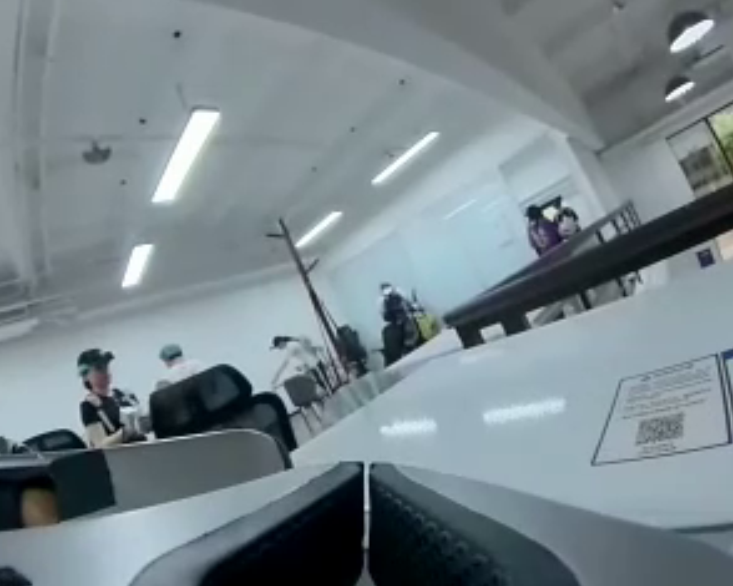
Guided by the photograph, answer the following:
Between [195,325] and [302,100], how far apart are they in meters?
3.46

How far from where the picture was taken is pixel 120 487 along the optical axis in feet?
0.32

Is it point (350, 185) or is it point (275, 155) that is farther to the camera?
point (350, 185)

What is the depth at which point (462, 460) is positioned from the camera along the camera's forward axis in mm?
161

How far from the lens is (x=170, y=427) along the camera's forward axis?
1078 mm

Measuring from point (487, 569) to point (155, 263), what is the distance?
19.054ft

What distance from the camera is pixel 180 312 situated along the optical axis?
5220mm

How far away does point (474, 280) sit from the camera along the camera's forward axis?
4.81 m

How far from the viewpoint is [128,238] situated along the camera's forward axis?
434.4 centimetres

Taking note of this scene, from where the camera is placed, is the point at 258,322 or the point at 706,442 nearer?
the point at 706,442

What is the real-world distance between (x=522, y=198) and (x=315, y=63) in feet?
9.92

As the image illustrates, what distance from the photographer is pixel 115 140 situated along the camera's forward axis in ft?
9.70

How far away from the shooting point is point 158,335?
16.348ft

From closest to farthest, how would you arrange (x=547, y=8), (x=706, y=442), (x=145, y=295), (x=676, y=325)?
(x=706, y=442)
(x=676, y=325)
(x=547, y=8)
(x=145, y=295)

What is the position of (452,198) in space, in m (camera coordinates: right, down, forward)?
(1.170, -1.289, 4.952)

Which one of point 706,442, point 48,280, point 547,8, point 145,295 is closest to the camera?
point 706,442

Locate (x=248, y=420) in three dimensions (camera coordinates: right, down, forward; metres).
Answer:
(-0.397, 0.428, 1.209)

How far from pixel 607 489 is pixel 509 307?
2.818ft

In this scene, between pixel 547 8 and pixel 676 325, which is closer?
pixel 676 325

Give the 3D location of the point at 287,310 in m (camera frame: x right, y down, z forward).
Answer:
(-1.189, 0.268, 5.635)

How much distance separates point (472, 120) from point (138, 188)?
428.8 cm

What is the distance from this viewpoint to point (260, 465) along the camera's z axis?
5.06 inches

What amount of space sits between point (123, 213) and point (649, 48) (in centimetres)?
713.4
